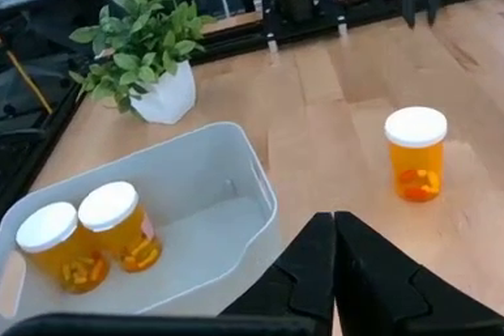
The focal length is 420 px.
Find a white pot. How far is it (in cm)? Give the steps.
Position in the image: (162, 106)
Edges: (144, 117), (194, 80)
Size in the image = √((194 - 144)² + (117 - 80)²) = 62 px
Real size ≈ 7.7 cm
Depth = focal length · real size / size in the image = 420 · 7.7 / 62 = 52.2 cm
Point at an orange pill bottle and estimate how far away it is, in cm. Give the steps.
Position in the image: (417, 123)
Edges: (416, 107), (416, 200)
Size in the image = 200 - 107 = 93 px
Real size ≈ 7.4 cm
Depth = focal length · real size / size in the image = 420 · 7.4 / 93 = 33.4 cm
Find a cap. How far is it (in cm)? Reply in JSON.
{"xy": [48, 226], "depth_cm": 32.1}
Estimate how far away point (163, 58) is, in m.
0.448
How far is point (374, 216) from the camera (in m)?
0.342
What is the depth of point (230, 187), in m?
0.379
